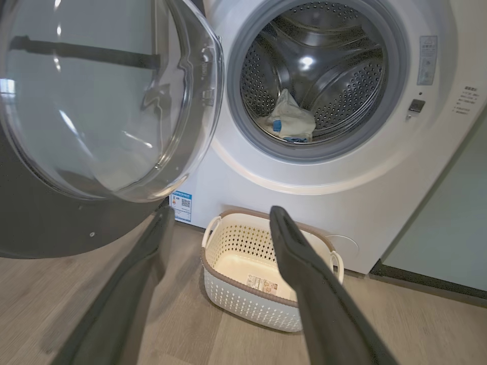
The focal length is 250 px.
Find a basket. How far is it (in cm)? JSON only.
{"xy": [247, 288], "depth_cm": 46.8}
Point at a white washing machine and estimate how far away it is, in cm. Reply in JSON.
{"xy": [391, 66], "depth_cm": 42.5}
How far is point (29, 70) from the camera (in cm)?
22.0
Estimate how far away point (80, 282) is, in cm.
64.7
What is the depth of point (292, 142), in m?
0.609
